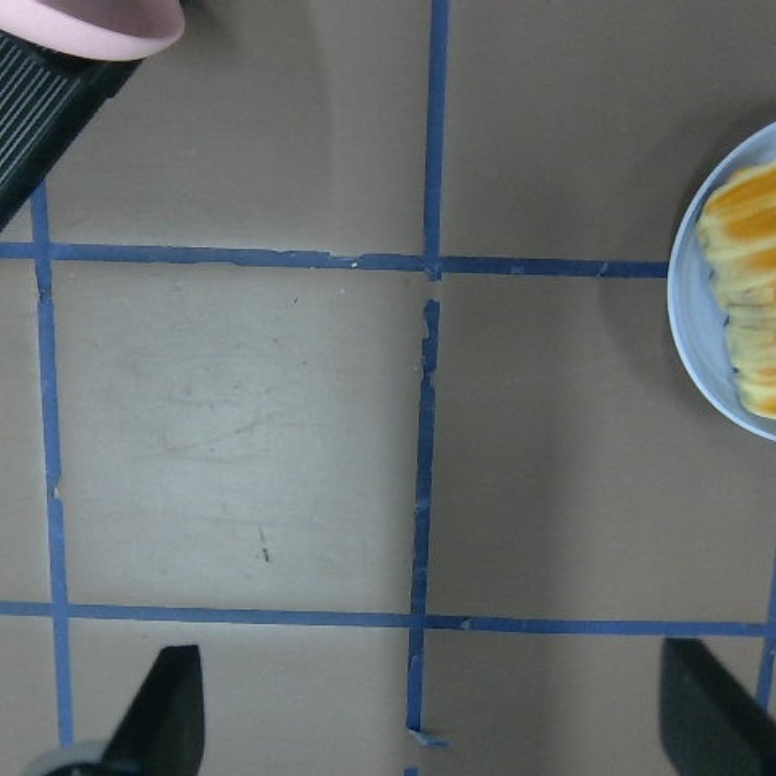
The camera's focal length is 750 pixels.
| fingertip-to-pink plate at x=115, y=31 distance | 12 inches |
